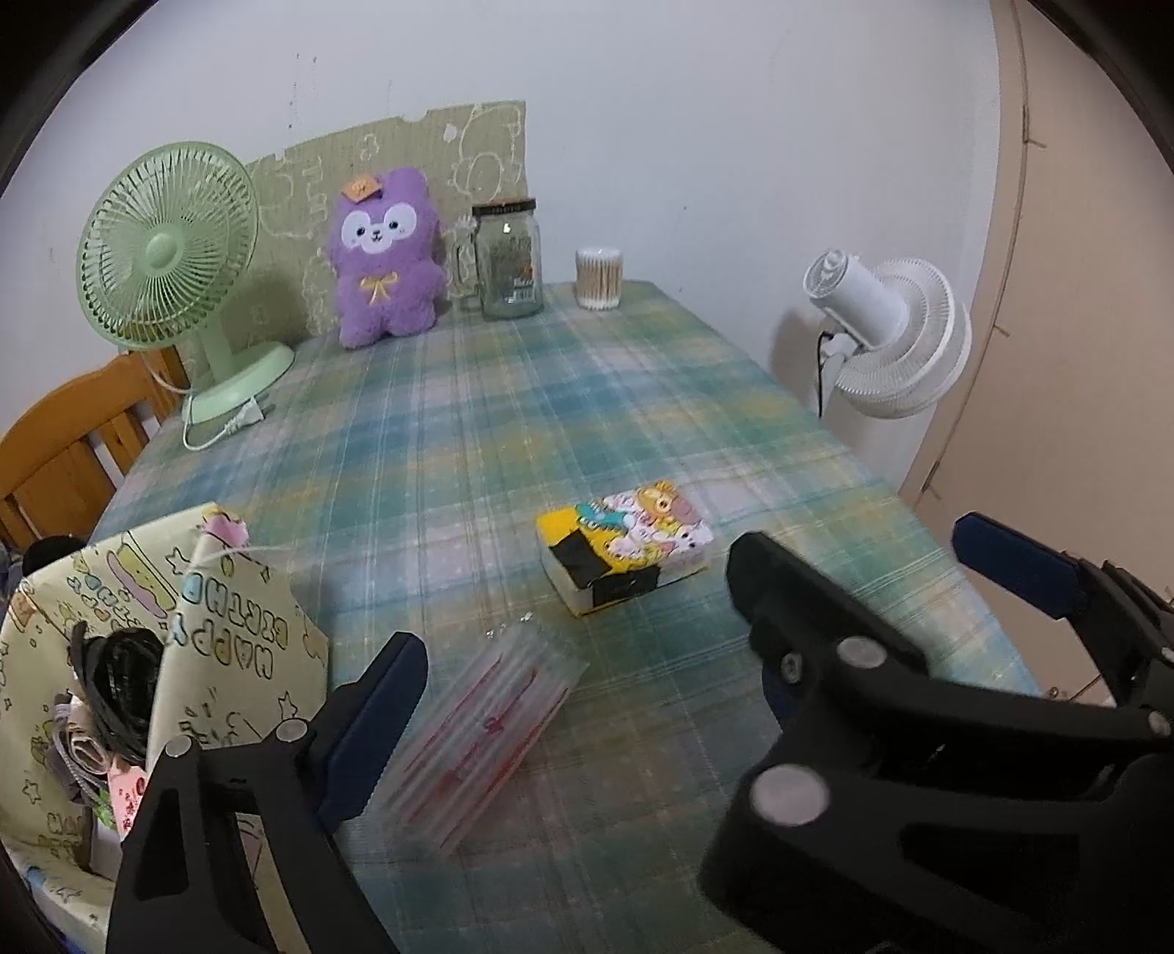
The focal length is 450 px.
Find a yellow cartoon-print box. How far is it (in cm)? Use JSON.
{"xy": [613, 548], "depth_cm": 20.4}
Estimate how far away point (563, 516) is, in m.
0.218
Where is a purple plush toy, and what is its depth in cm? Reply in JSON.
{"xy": [385, 223], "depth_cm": 39.3}
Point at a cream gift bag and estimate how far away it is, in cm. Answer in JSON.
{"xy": [242, 667], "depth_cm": 10.8}
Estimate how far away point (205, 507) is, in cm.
11.8
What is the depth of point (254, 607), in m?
0.128
